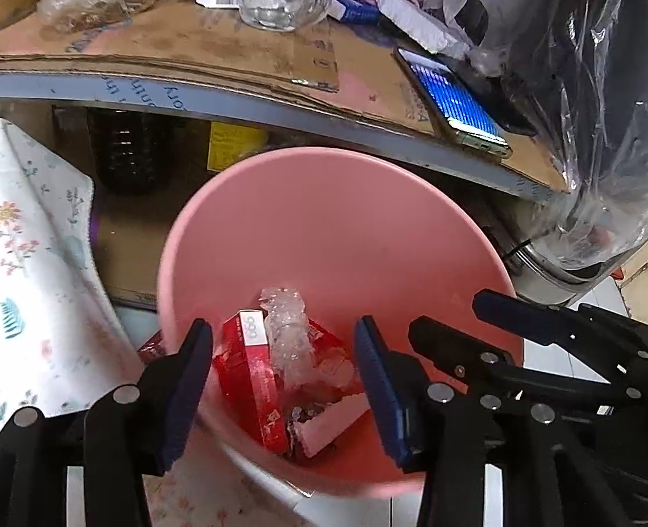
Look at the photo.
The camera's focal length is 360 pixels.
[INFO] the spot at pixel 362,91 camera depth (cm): 27.3
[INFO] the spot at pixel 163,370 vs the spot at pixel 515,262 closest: spot at pixel 163,370
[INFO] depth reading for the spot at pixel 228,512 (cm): 11.7
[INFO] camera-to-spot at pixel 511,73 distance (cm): 36.4
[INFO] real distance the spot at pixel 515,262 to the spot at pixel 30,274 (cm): 53.6
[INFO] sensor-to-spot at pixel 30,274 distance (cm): 13.8
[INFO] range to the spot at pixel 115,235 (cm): 56.9
